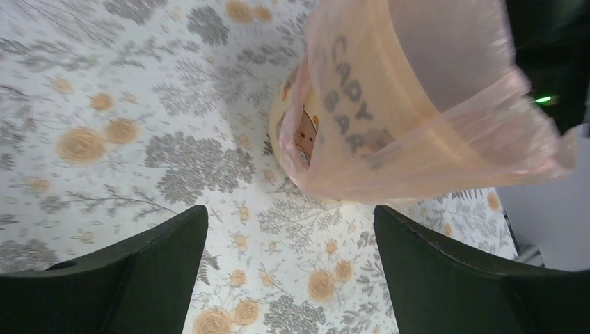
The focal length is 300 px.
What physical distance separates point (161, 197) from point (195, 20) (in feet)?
0.814

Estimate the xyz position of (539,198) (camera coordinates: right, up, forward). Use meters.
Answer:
(0.537, -0.063, 0.653)

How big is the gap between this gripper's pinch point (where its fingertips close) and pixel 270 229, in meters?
0.243

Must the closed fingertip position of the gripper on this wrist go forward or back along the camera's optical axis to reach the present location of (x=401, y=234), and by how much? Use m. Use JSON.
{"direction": "back", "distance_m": 0.038}

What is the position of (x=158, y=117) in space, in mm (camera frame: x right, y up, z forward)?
(-163, 63, 352)

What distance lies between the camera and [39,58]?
309 mm

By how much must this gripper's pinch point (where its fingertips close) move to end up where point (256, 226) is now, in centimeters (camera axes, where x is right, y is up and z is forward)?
(-4.8, -5.2, 22.6)

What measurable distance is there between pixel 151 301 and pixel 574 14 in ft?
0.889

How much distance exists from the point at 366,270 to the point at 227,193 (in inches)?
9.14

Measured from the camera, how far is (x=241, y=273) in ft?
1.156

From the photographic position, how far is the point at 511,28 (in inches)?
7.85

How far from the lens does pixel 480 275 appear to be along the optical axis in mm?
64

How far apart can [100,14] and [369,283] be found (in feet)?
1.620

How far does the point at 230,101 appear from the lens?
0.401 m

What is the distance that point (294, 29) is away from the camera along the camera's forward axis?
0.489 metres

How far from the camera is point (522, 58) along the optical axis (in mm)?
216

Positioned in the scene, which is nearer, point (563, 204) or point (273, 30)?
point (273, 30)

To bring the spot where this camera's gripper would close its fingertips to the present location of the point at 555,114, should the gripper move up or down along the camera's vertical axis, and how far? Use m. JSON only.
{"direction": "up", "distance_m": 0.060}

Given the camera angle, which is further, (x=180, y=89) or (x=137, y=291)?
(x=180, y=89)

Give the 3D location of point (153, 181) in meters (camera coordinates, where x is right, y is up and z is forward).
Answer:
(-0.159, -0.012, 0.332)

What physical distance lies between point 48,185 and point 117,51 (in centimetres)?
16.9

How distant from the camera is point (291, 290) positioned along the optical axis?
14.81 inches

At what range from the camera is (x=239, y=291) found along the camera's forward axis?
346 millimetres

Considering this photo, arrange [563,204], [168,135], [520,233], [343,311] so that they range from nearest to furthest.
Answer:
[168,135] → [343,311] → [563,204] → [520,233]

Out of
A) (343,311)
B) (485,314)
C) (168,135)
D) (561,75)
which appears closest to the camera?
(485,314)

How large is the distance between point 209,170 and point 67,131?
148 mm

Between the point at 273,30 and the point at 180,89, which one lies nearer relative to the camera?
the point at 180,89
